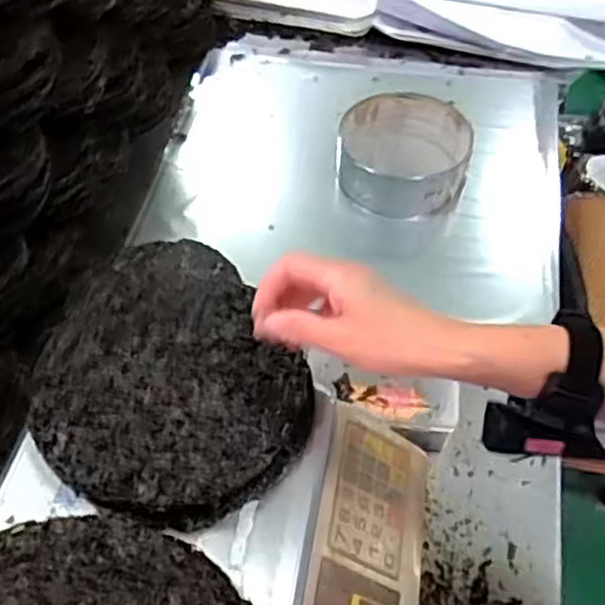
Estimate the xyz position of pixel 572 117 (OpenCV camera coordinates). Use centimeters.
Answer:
(80.8, -55.3, 206.3)

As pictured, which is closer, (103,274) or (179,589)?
(179,589)

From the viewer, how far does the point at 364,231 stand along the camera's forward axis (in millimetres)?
1107

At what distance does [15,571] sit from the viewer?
41.0 centimetres

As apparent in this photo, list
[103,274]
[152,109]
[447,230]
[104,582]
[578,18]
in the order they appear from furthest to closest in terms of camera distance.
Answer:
[578,18] → [152,109] → [447,230] → [103,274] → [104,582]

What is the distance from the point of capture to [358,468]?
1.894ft

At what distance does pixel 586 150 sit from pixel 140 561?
1677mm

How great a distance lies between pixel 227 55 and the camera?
136.6cm

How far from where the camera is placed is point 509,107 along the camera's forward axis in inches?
51.58

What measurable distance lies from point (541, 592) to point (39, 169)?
73.0 cm

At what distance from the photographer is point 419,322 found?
434 mm

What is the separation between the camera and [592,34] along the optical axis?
1.42m

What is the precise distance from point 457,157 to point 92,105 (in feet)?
1.83

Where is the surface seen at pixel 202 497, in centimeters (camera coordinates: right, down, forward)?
(-6.8, 13.3, 48.2)

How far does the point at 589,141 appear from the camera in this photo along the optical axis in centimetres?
178.8

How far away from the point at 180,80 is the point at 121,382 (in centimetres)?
89.9

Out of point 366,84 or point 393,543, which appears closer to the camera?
point 393,543

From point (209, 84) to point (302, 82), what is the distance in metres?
0.19

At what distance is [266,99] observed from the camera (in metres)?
1.37

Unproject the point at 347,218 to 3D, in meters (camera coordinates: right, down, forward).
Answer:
(0.070, -0.133, 1.096)

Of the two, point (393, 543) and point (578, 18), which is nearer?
point (393, 543)

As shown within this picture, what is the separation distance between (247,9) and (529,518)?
109.8 cm

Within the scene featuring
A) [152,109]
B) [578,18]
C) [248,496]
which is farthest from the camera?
[578,18]
